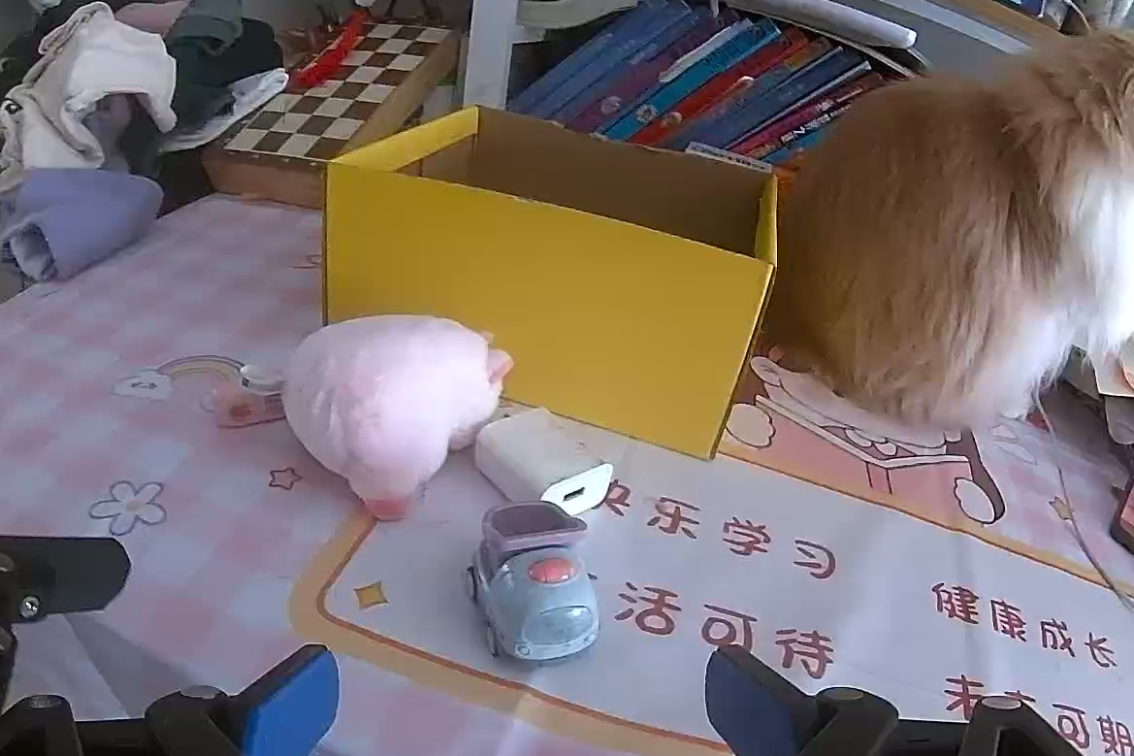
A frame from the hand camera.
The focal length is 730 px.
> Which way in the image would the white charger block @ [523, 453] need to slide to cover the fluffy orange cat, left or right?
right
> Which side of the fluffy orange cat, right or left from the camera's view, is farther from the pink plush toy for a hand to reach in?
right
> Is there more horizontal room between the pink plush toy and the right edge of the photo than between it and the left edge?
yes
